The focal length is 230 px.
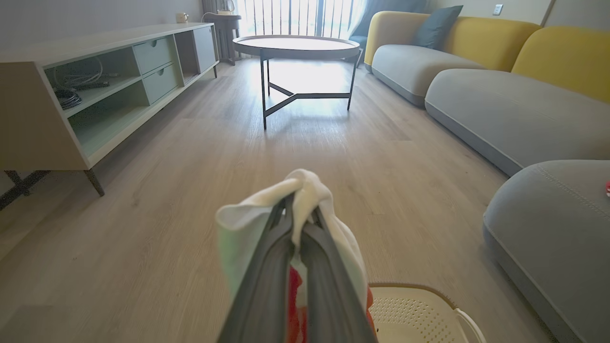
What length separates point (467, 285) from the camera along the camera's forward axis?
653 millimetres

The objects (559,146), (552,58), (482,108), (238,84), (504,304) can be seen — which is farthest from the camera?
(238,84)

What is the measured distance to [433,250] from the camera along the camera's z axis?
29.67 inches

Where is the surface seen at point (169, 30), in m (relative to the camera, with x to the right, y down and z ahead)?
(-0.804, -0.814, 1.386)

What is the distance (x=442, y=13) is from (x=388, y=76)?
84.8 cm

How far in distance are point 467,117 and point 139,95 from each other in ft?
5.85

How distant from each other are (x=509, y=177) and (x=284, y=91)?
4.912ft

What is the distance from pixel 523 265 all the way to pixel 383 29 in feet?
8.78

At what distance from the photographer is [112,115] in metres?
1.14

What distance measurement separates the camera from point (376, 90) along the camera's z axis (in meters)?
2.20

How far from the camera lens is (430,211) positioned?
2.962ft

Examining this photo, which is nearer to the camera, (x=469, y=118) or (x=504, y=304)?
(x=504, y=304)

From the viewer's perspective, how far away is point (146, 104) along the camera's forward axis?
1.23 metres

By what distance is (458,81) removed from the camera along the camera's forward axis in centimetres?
137.5

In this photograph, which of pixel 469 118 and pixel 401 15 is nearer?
pixel 469 118

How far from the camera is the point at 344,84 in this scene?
238.0 centimetres

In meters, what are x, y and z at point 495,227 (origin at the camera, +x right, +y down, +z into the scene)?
(0.553, 0.181, 0.647)

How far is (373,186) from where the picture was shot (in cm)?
102.8

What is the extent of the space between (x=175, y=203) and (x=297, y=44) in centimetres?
110.1

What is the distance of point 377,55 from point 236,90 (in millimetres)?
1581

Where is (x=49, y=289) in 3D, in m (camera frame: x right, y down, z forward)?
(-0.721, 0.360, 0.624)

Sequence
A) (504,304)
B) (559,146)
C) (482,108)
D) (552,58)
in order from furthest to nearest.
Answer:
(552,58) → (482,108) → (559,146) → (504,304)

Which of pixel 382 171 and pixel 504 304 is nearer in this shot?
pixel 504 304
